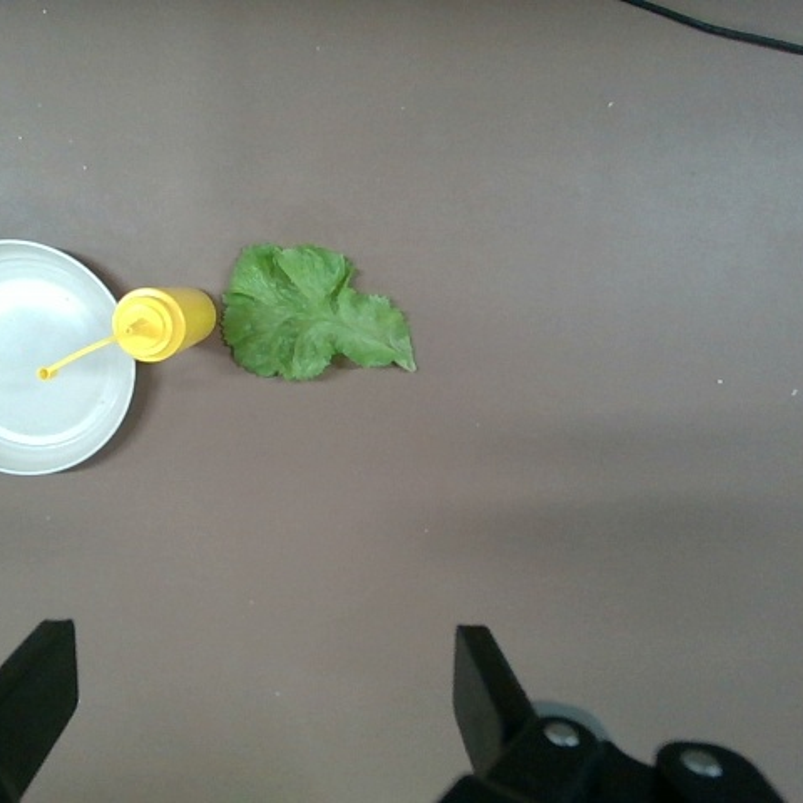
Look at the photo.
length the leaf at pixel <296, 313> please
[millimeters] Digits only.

147

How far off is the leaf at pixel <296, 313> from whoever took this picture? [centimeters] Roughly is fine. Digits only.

54

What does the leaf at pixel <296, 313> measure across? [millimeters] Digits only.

102

